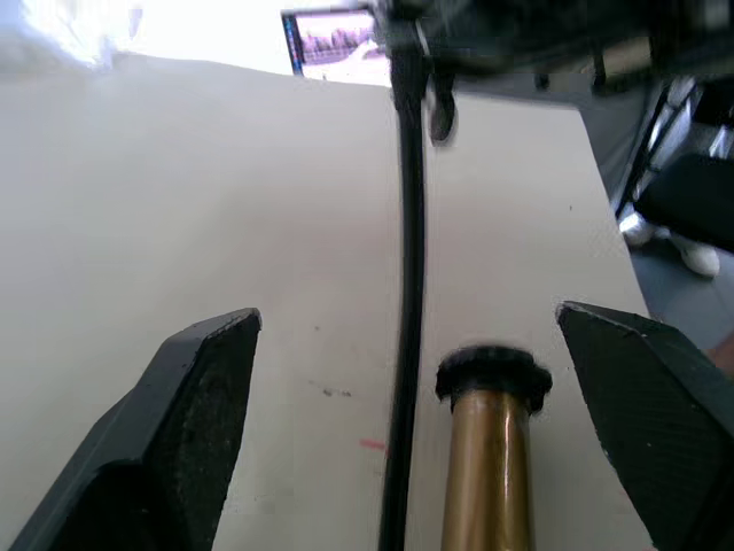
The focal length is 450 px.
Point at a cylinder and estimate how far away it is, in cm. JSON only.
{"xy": [487, 488], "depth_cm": 14.8}
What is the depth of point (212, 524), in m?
0.07
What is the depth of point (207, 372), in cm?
7.1
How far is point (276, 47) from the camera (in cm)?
78.8
